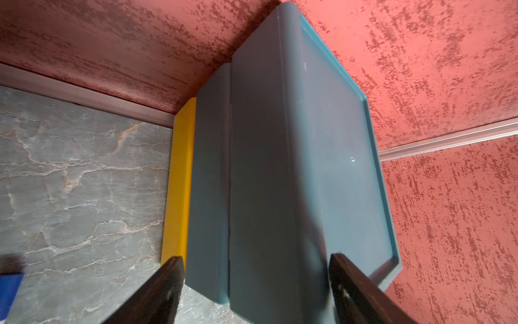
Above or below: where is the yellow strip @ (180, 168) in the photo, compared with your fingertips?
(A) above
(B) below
(A)
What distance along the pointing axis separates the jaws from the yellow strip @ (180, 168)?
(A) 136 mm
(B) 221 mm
(A)
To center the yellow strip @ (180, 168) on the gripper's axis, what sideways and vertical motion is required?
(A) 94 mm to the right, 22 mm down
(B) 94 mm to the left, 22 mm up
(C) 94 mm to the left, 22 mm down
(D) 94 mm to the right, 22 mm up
(C)
